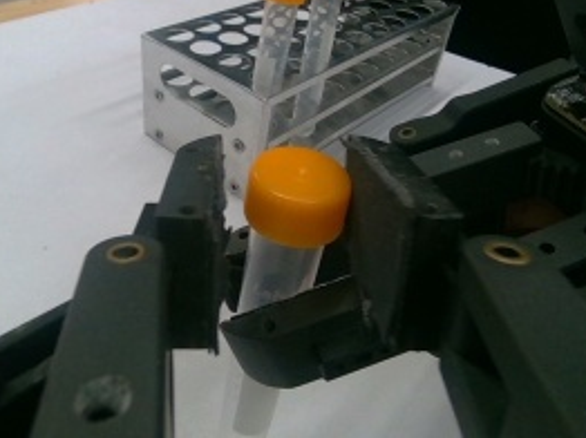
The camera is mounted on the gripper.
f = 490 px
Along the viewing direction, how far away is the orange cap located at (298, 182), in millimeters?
The z-distance from the camera to the orange cap located at (298, 182) is 99 mm.
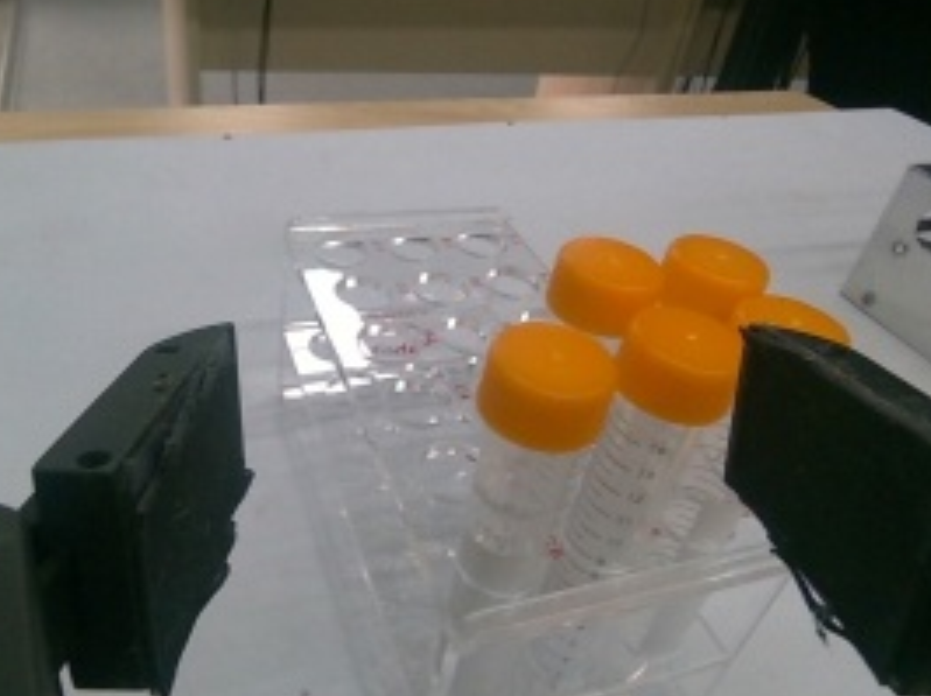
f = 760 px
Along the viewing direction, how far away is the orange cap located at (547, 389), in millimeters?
The z-distance from the camera to the orange cap located at (547, 389) is 114 mm.
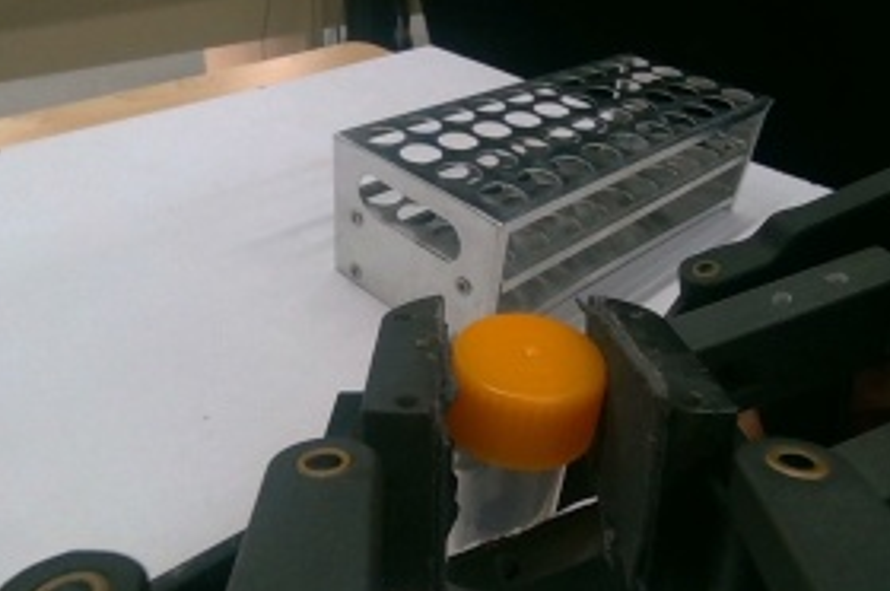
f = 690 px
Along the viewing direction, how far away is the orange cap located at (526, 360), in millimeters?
The z-distance from the camera to the orange cap located at (526, 360) is 99 mm.
